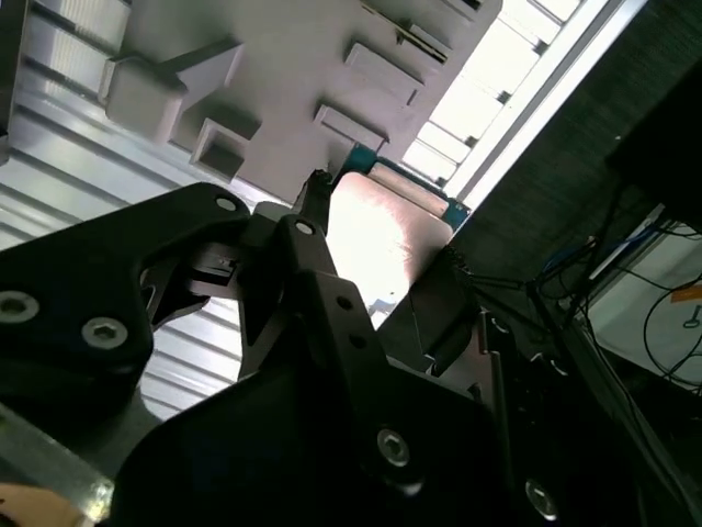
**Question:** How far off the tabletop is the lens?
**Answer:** 33.6 cm

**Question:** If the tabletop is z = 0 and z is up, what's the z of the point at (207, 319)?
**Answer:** 0.0 cm

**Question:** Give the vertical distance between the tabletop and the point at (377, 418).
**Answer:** 29.4 cm

